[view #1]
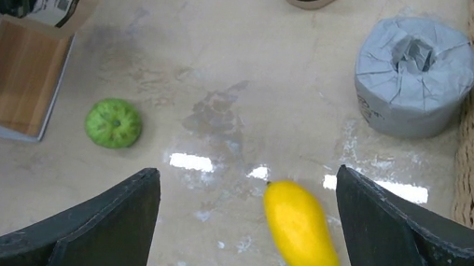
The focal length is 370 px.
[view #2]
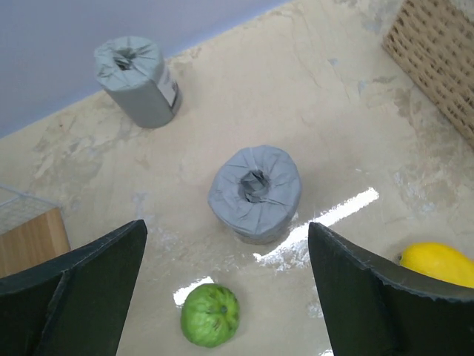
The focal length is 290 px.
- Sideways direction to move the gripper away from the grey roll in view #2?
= right
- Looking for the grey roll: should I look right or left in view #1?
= right
